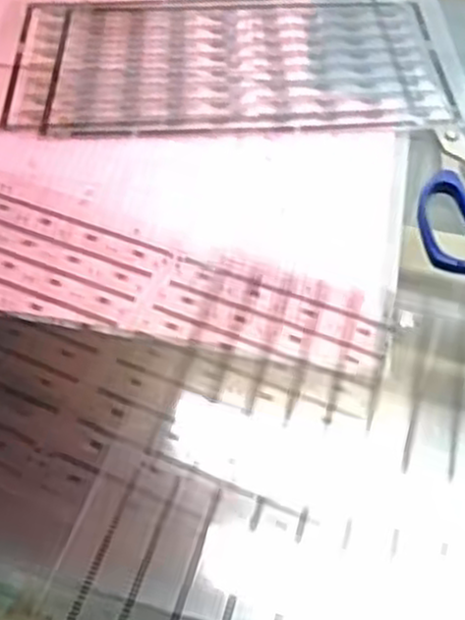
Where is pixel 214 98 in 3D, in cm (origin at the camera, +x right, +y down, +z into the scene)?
(-1.2, -13.7, 49.7)

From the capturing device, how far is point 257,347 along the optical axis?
37.2 cm

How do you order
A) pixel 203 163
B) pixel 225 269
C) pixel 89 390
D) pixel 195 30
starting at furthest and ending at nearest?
pixel 195 30 > pixel 203 163 > pixel 225 269 > pixel 89 390

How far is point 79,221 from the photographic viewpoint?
42.8cm

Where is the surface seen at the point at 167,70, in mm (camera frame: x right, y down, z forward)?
(-44, -163, 518)

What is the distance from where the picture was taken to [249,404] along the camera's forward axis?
0.358m

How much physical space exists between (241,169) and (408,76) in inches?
5.64

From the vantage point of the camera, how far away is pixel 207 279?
15.71 inches

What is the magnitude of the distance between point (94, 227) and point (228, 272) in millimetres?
82

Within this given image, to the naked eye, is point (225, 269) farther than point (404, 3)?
No

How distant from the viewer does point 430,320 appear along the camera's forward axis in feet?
1.230

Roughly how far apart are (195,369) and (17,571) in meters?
0.112

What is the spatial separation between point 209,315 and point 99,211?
98mm

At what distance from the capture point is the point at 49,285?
15.71 inches

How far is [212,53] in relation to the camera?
1.735 feet

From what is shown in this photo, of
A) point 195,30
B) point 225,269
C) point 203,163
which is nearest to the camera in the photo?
point 225,269

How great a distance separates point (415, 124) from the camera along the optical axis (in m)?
0.472

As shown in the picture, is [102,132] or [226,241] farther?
[102,132]

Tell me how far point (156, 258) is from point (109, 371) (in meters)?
0.073

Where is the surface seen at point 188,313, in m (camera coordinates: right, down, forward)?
(-0.022, 0.002, 0.387)

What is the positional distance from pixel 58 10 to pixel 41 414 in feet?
1.111

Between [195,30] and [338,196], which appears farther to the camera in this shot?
[195,30]

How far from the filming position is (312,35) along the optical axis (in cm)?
54.3
